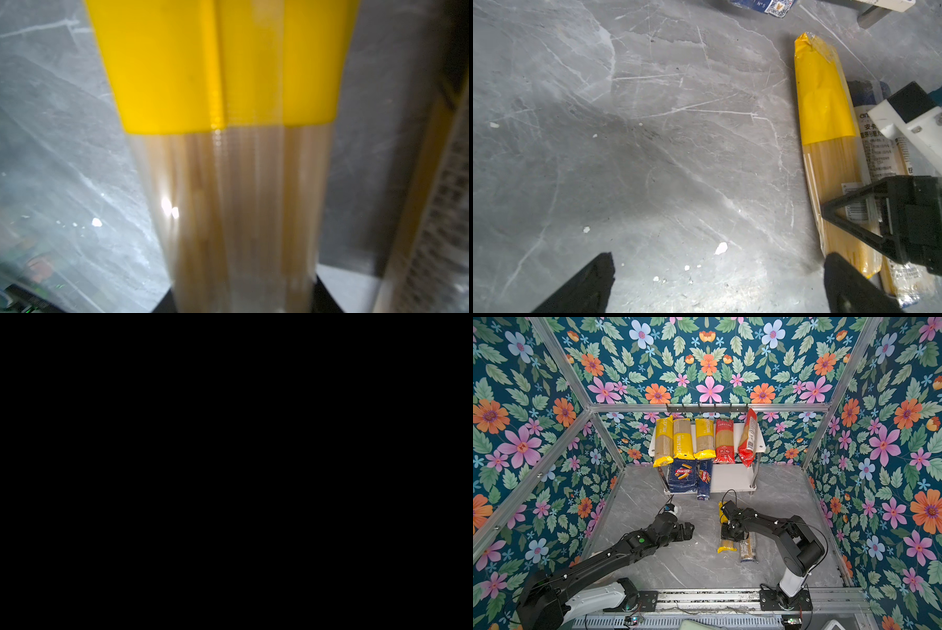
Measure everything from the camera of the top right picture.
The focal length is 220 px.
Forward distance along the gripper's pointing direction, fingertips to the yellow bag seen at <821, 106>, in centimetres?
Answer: 18.5
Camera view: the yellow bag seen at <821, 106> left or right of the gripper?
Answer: right
